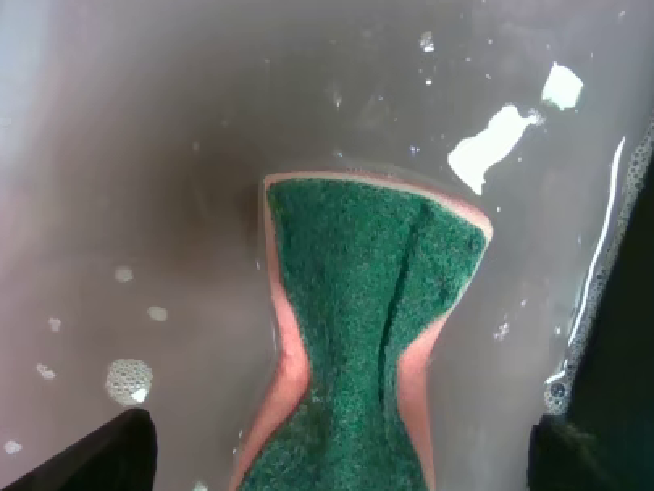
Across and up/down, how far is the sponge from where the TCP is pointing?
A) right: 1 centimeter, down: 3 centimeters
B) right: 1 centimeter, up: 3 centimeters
B
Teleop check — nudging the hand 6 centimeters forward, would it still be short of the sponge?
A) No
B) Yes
A
